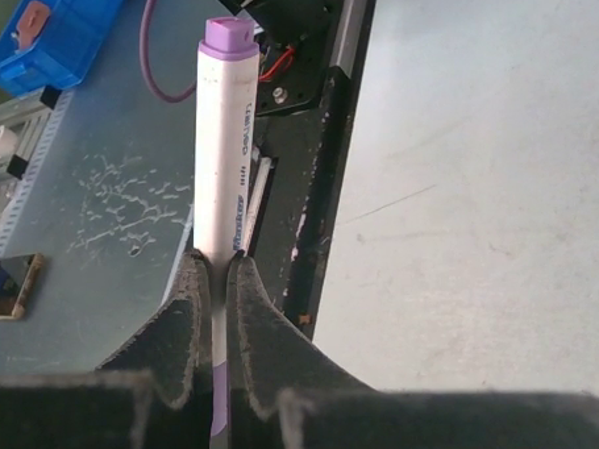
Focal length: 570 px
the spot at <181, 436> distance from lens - 0.044 m.
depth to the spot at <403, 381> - 0.341 m.
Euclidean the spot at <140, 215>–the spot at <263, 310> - 0.477 m.
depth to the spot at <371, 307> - 0.374 m.
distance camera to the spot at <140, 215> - 0.555 m.
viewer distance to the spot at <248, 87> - 0.117 m.
